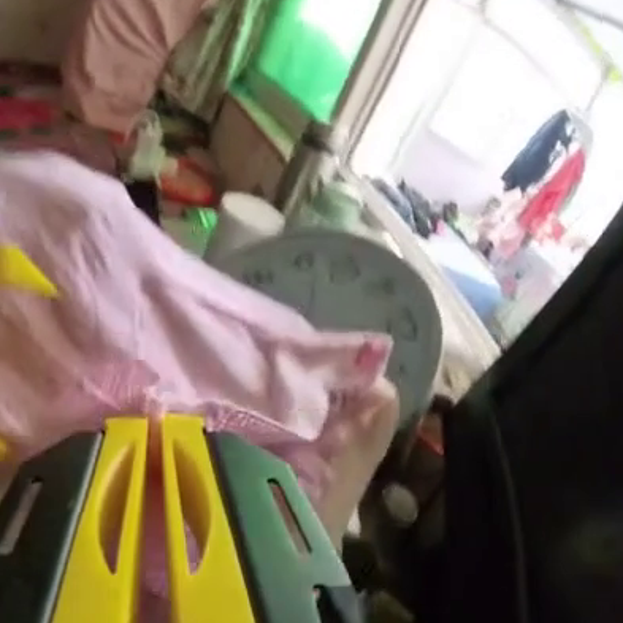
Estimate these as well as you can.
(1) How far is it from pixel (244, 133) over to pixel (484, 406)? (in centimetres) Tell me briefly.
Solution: Measured in 3D, the distance from pixel (244, 133) to pixel (484, 406) is 137.6 centimetres.
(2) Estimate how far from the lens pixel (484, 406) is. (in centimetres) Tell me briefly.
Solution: Pixel (484, 406) is at a depth of 52.3 centimetres.
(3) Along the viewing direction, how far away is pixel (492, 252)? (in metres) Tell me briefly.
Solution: Relative to the camera, pixel (492, 252) sits at a depth of 3.435 metres.
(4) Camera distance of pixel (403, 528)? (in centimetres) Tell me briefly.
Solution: Pixel (403, 528) appears at a camera distance of 56.1 centimetres.
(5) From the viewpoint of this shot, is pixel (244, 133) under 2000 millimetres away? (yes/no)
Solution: yes
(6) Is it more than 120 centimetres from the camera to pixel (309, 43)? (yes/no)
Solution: yes
